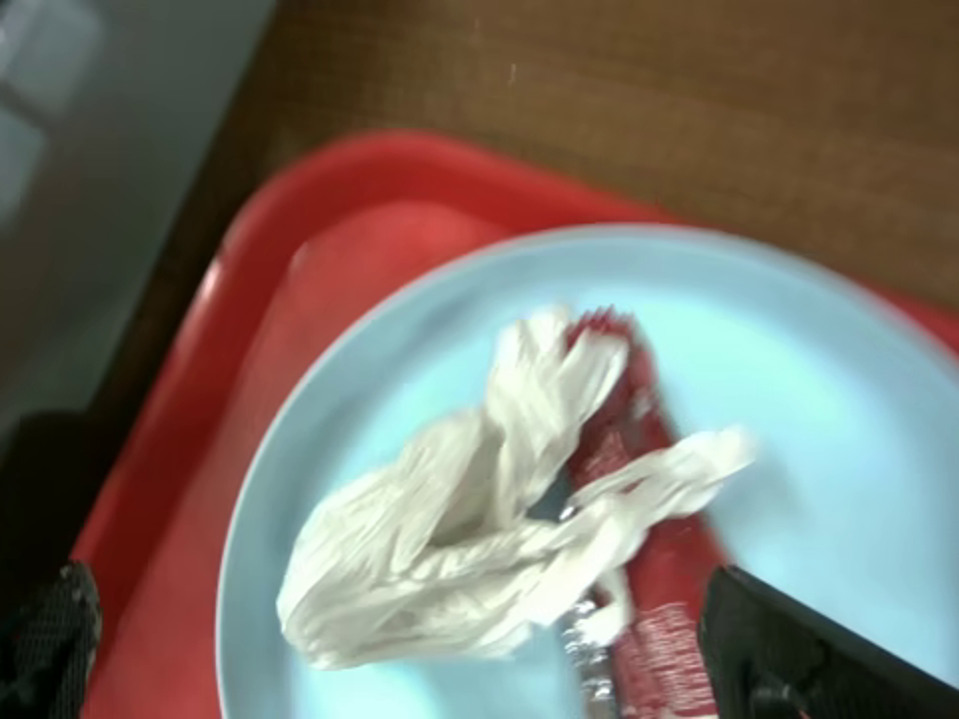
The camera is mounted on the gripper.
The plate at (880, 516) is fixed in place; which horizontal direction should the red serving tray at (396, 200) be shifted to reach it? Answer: Right.
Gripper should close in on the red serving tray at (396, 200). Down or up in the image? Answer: Up.
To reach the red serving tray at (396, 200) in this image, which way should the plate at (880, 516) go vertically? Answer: Up.
